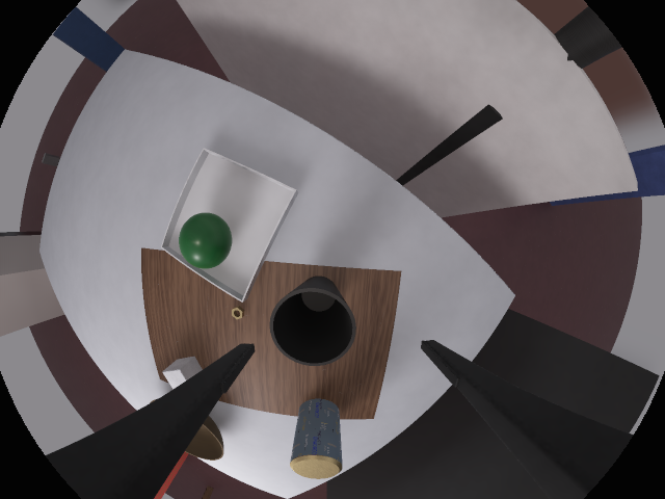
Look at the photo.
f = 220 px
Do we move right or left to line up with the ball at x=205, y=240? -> left
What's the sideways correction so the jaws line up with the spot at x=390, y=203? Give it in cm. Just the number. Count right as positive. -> 7.5
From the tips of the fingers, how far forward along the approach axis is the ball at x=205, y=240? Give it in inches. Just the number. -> 4.5
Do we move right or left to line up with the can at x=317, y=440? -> left
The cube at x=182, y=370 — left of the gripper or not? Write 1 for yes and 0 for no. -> 1
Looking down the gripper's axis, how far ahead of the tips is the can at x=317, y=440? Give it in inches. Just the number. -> 4.0
